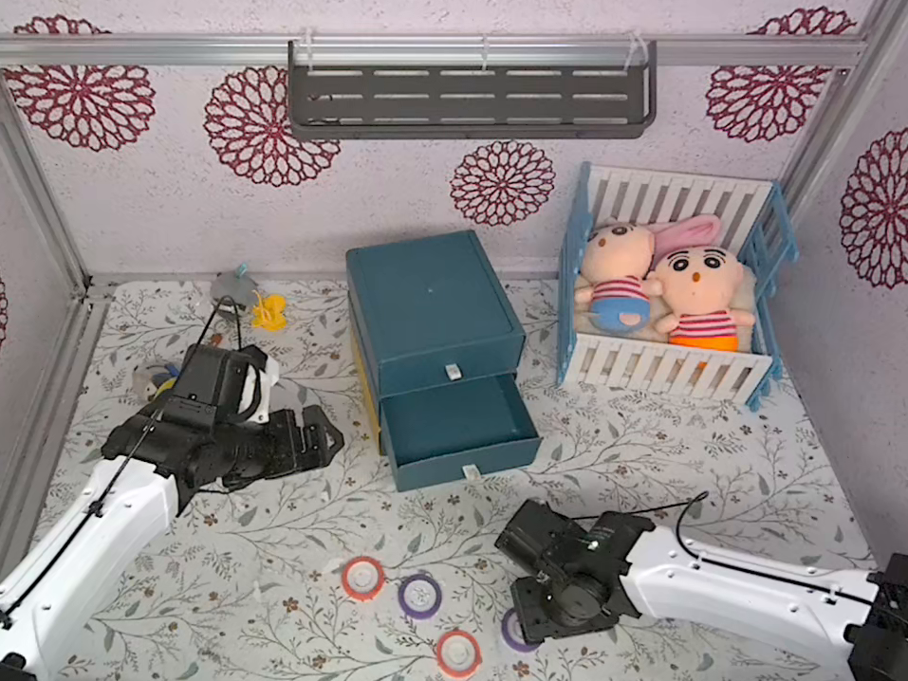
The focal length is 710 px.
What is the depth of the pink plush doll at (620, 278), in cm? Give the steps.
Edges: (620, 221), (620, 334)
Real span ≈ 17.6 cm
Apparent span = 334 − 221 = 113 px
Distance = focal length × real span ÷ apparent span = 710 × 17.6 ÷ 113 = 110.6 cm
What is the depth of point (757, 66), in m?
1.00
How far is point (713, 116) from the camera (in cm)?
106.1
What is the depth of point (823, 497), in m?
0.97
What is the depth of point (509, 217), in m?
1.21
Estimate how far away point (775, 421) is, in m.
1.06
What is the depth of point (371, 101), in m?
0.96
